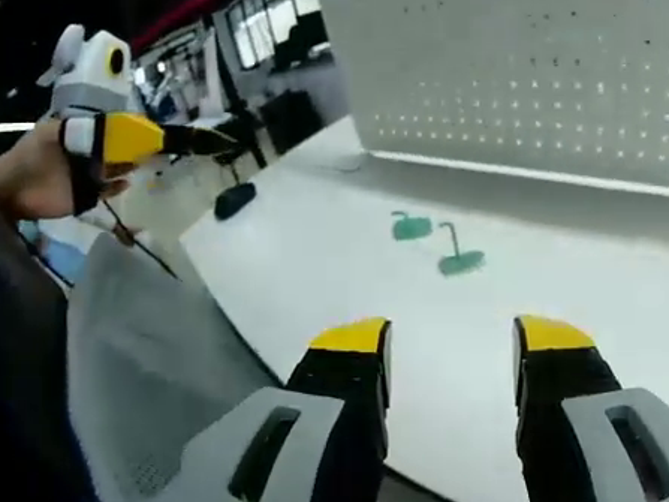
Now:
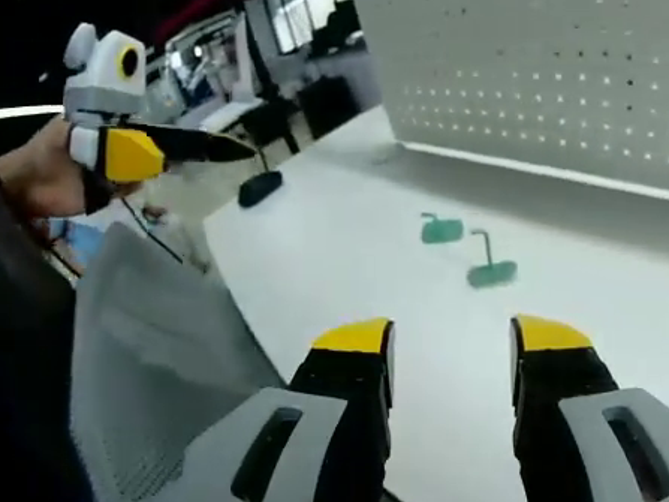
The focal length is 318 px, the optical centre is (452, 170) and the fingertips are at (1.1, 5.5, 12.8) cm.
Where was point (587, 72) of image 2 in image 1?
[543, 78]
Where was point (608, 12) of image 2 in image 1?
[561, 24]
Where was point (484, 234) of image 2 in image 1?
[450, 226]
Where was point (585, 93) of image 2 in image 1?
[540, 97]
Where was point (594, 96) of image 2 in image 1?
[549, 99]
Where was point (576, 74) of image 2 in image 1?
[532, 80]
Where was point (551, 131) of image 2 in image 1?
[508, 133]
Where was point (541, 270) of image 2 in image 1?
[507, 258]
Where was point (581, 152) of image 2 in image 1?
[536, 150]
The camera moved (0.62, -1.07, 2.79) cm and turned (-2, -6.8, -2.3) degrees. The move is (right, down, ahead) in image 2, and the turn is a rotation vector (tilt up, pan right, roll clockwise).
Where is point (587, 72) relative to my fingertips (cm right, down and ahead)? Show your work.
In image 1: (543, 78)
Lens distortion: too large to triangulate
Estimated depth: about 28.8 cm
Right of the camera: about 13.6 cm
Down from the camera: about -9.9 cm
Offset = (right, down, depth) - fingertips = (13.6, -9.9, 28.8) - (1.1, 5.5, 12.8) = (12.5, -15.4, 16.0) cm
Would closing now pinch that exact spot? no
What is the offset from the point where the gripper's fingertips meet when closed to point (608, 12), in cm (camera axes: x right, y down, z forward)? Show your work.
In image 1: (561, 24)
Lens distortion: too large to triangulate
Estimated depth: about 24.1 cm
Right of the camera: about 14.4 cm
Down from the camera: about -14.6 cm
Offset = (right, down, depth) - fingertips = (14.4, -14.6, 24.1) - (1.1, 5.5, 12.8) = (13.3, -20.1, 11.3) cm
Would closing now pinch that exact spot? no
